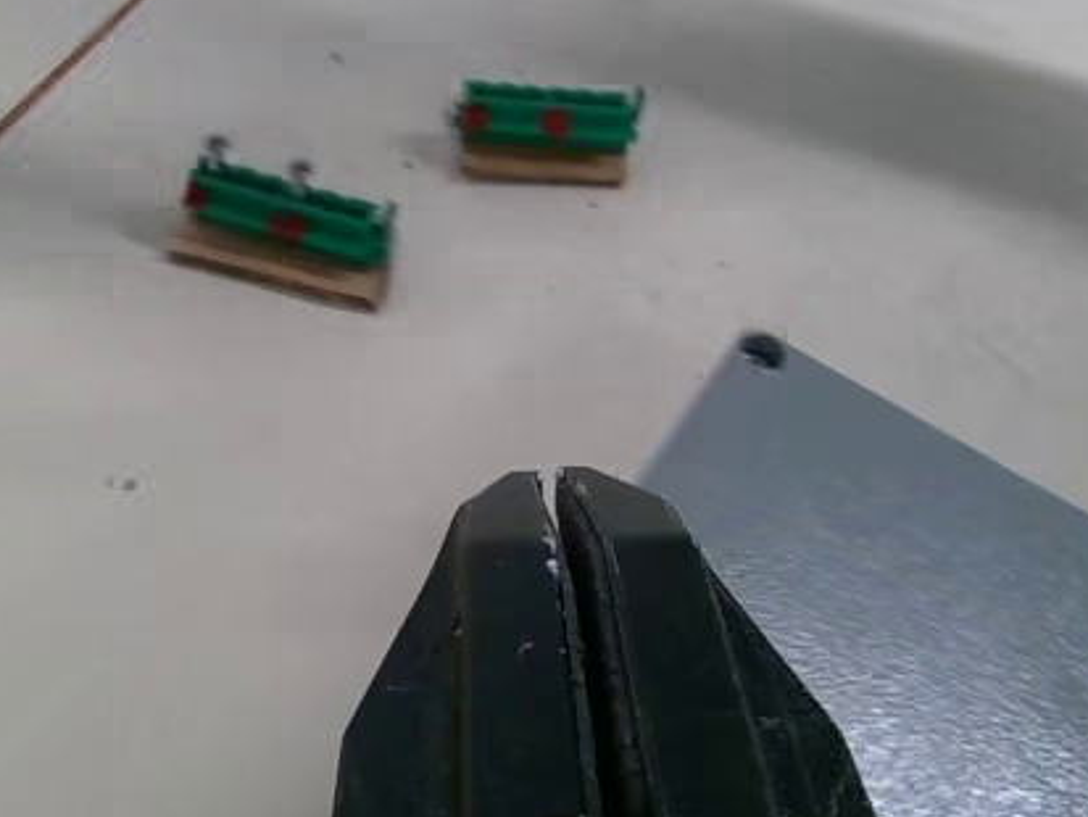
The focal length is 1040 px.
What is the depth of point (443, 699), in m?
0.068
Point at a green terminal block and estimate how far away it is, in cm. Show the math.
Position in the image: (349, 230)
Edge pixels: (190, 174), (391, 235)
Apparent span = √((391 − 190)² + (235 − 174)²) = 210 px
Physical span ≈ 4.8 cm
Distance = focal length × physical span / apparent span = 1040 × 4.8 / 210 = 23.8 cm
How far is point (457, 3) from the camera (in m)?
0.319
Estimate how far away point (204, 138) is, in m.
0.272
